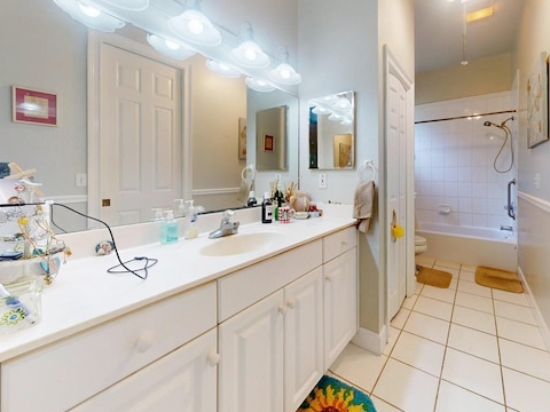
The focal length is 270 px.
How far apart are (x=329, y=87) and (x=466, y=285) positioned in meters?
2.33

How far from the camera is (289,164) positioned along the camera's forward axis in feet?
6.52

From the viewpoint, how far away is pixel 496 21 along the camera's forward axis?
2.37 metres

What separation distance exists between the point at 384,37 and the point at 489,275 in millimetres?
2648

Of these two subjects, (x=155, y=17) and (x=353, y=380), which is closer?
(x=155, y=17)

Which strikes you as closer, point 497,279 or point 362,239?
point 362,239

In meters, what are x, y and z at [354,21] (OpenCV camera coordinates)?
(0.53, -1.22, 1.61)

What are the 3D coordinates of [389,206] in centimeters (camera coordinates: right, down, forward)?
(79, -1, 179)

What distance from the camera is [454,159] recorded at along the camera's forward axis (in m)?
3.54

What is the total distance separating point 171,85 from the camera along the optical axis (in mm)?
1307

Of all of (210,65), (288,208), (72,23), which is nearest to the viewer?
(72,23)

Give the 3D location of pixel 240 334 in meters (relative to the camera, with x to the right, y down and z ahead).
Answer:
(-0.11, 0.43, 0.97)

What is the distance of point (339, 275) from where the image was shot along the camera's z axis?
154 centimetres

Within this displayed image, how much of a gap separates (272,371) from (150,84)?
1.33 metres

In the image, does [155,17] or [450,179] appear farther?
[450,179]

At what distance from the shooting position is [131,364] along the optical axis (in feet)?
2.31

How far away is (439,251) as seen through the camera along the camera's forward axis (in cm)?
328

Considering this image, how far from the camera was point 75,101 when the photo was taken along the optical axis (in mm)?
1036

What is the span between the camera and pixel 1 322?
58 centimetres

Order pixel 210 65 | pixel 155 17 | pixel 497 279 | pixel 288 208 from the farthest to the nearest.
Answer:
pixel 497 279 > pixel 288 208 > pixel 210 65 > pixel 155 17

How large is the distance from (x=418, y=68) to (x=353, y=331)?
3.64 metres

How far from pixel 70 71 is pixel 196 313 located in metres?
0.99

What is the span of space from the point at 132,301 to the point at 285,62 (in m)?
1.72
